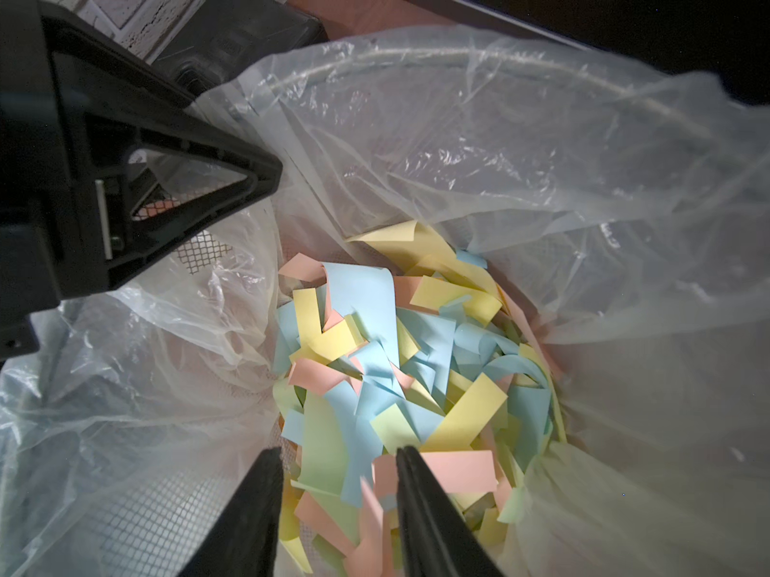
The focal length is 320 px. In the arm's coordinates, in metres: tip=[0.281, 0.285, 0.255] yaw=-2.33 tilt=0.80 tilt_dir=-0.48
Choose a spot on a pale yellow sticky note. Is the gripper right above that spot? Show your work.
Pale yellow sticky note: pixel (482, 399)
Where the gripper would land: (392, 430)
Gap right in the picture ≈ 0.051 m
Gap up in the picture ≈ 0.016 m
Picture right, in the arm's axes = (cos(yaw), sin(yaw)) = (cos(-2.33), sin(-2.33)) = (-0.688, -0.725)
Picture up, in the arm's axes = (-sin(yaw), cos(yaw)) = (0.725, -0.688)
Move = gap right · picture right + gap up · picture up = 0.051 · (-0.688, -0.725) + 0.016 · (0.725, -0.688) = (-0.023, -0.048) m
Target = tip + move = (0.281, 0.285) + (-0.023, -0.048) = (0.258, 0.237) m
Length of the move = √((-0.023)² + (-0.048)²) = 0.053 m
Lined up (within 0.02 m)? 0.053 ≥ 0.02, so no
